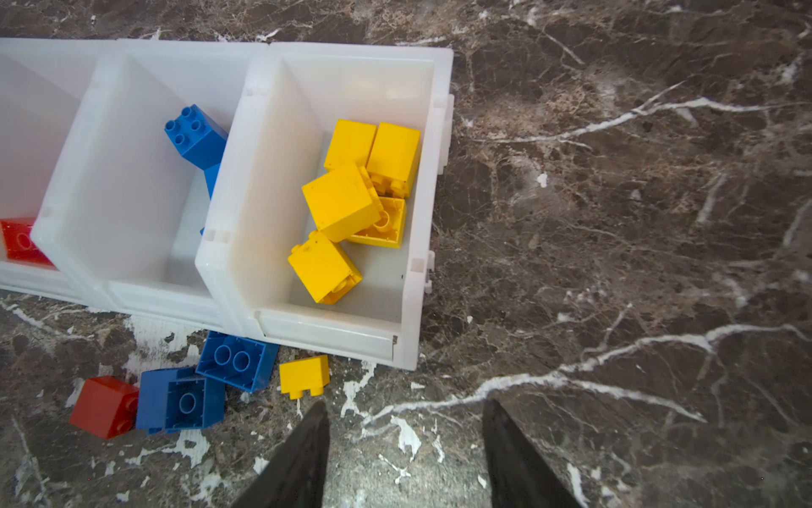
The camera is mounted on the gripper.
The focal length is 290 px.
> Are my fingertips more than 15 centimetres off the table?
Nope.
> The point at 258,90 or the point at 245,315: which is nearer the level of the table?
point at 245,315
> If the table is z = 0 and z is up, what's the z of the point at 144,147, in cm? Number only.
5.0
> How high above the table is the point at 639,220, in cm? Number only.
0.0
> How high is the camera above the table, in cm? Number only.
22.4
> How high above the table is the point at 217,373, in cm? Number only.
2.0
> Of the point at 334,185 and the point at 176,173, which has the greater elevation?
point at 334,185
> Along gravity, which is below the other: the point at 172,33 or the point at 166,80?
point at 172,33
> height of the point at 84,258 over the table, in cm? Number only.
6.3
